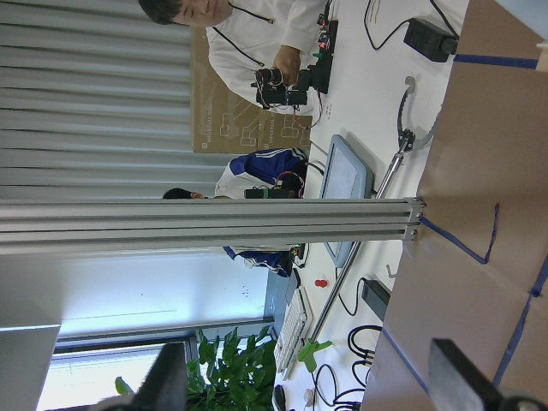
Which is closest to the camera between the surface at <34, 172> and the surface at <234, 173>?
surface at <234, 173>
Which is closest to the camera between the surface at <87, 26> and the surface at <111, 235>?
surface at <111, 235>
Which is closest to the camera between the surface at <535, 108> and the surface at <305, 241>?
surface at <535, 108>
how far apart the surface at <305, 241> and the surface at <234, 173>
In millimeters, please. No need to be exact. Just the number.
1076
